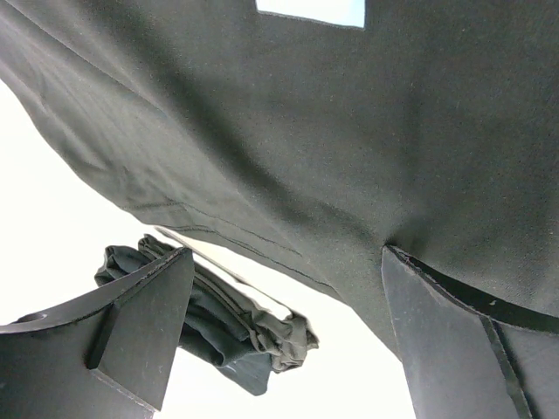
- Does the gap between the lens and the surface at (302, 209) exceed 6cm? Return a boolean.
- true
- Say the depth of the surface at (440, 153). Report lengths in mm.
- 97mm
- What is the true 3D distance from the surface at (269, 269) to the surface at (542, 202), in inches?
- 8.0in
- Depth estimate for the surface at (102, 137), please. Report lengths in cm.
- 24.0cm
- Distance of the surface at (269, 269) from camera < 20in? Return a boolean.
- true
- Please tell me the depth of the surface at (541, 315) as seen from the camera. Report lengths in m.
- 0.075m
